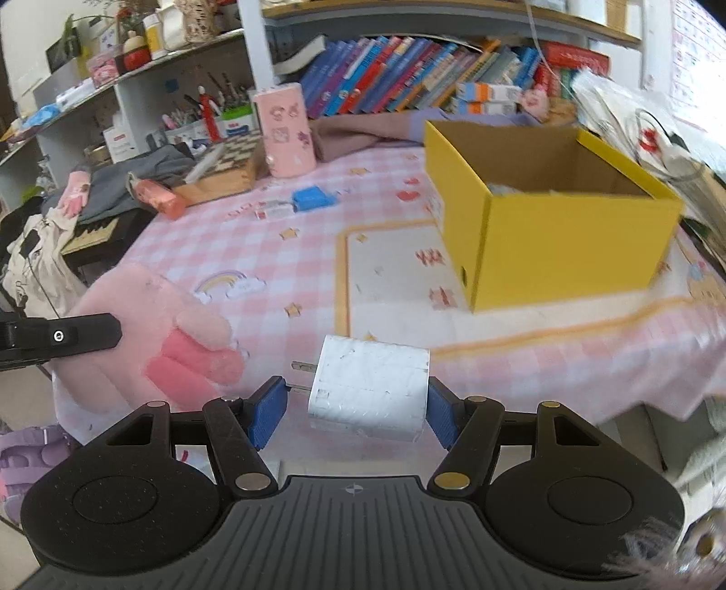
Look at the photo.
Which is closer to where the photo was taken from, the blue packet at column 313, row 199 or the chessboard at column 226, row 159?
The blue packet.
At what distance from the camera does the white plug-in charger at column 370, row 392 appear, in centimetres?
12.6 centimetres.
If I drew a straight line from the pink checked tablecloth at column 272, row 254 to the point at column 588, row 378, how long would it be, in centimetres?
36.3 centimetres.
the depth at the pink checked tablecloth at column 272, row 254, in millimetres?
397 millimetres.
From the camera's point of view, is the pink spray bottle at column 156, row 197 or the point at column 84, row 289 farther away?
The point at column 84, row 289.
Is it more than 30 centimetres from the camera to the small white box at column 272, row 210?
Yes.
